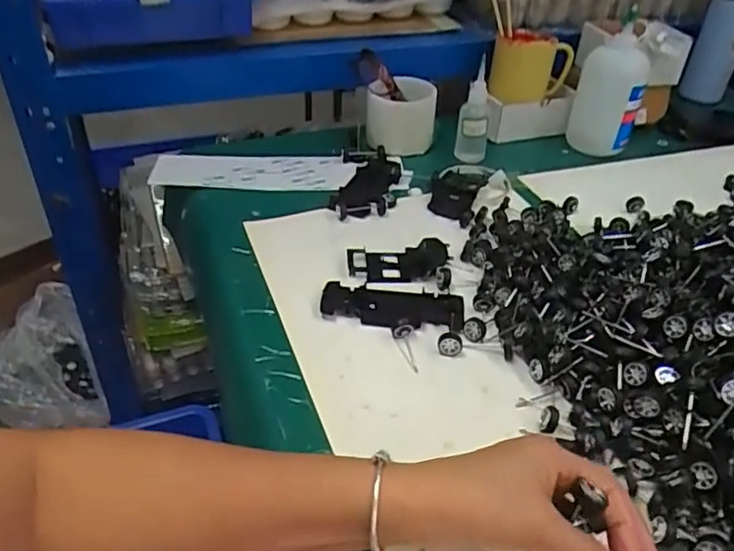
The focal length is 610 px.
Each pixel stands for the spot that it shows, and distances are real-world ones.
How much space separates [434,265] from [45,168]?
20.12 inches

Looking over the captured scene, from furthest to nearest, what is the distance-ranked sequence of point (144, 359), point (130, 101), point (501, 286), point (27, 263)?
point (27, 263) → point (144, 359) → point (130, 101) → point (501, 286)

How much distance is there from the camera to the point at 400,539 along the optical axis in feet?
1.093

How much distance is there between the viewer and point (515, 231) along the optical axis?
62.8cm

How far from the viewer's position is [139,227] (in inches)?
41.39

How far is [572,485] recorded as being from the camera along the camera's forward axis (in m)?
0.335

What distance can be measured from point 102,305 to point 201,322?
6.12 inches

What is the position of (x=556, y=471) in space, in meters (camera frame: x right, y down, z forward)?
(0.104, 0.108, 0.339)

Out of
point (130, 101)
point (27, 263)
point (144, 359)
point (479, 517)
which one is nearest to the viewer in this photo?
point (479, 517)

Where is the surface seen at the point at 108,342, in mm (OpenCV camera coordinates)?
(-407, 104, 966)

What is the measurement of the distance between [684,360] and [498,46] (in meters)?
0.515

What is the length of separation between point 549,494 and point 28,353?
112.0cm

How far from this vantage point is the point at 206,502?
0.327 meters

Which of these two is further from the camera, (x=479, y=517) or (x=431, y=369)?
(x=431, y=369)

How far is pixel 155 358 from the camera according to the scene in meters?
1.016

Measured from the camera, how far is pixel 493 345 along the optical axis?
510mm

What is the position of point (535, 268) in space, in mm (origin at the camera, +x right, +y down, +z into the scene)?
(157, -6, 573)

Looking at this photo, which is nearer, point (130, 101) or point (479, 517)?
point (479, 517)

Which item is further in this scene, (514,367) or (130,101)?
(130,101)

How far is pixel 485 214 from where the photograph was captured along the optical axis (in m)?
0.653

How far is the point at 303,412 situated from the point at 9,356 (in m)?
0.944

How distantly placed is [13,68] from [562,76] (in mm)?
685

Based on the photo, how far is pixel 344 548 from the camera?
0.344 m
